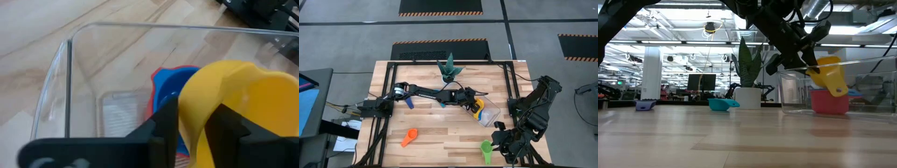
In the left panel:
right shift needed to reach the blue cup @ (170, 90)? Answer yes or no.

No.

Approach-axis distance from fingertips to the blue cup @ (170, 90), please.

56 millimeters.

